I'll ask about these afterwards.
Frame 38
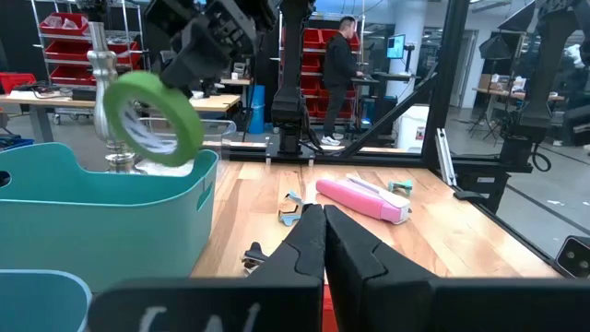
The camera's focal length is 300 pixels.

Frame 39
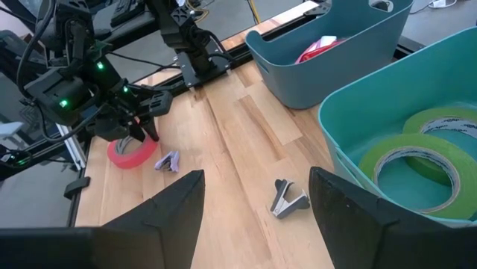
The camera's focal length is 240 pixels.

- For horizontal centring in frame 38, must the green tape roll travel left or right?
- right
